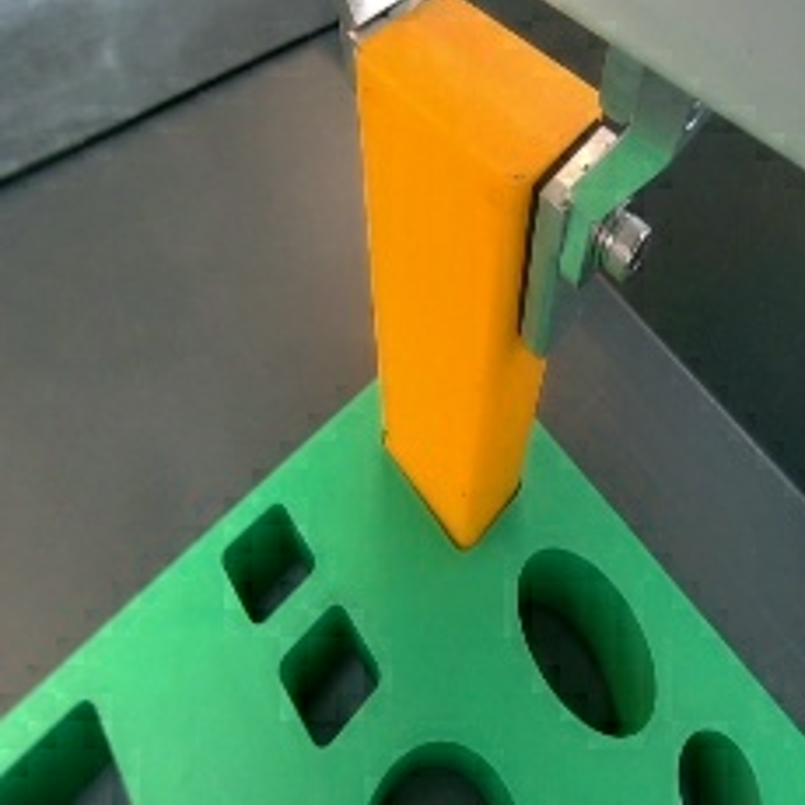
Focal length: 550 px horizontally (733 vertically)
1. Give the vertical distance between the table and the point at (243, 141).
0.0 cm
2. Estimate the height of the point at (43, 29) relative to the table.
4.2 cm
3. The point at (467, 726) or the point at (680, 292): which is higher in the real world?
the point at (467, 726)
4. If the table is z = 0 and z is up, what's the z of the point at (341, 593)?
5.1 cm
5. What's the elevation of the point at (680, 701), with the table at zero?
5.0 cm
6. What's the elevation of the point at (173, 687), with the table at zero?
5.1 cm
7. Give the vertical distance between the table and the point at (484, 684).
5.1 cm
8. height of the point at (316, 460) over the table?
5.0 cm
